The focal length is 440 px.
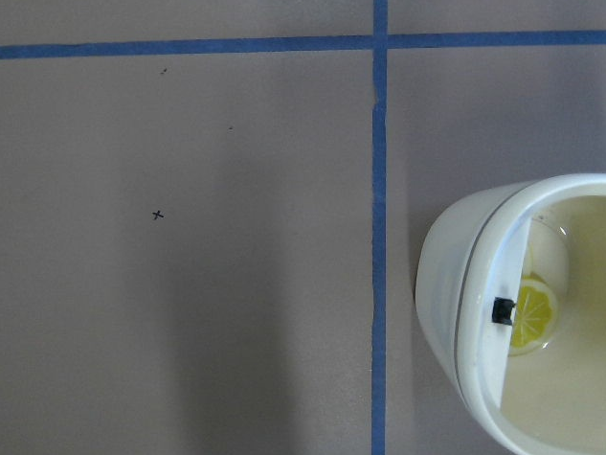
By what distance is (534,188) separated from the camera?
19.4 centimetres

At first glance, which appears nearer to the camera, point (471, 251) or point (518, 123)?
point (471, 251)

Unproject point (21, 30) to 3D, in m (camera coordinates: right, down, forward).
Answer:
(-0.214, -0.150, 0.334)

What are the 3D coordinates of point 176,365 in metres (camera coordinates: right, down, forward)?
(-0.097, 0.106, 0.342)

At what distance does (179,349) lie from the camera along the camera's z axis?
0.341m

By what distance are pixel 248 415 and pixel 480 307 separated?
0.710ft

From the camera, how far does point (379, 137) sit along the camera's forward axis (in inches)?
12.86

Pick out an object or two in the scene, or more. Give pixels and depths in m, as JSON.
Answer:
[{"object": "lemon", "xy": [534, 312], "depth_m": 0.322}]

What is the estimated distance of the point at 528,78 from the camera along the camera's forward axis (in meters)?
0.320

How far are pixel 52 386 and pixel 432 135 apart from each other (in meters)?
0.349

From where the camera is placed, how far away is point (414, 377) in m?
0.335

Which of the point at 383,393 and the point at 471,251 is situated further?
the point at 383,393

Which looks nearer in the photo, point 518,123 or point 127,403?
point 518,123

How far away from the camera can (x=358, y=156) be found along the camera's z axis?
0.328 m

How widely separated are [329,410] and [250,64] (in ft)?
0.877

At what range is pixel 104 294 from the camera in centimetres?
34.1

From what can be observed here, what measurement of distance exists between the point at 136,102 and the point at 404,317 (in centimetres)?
25.8

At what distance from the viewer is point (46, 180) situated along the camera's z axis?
338mm
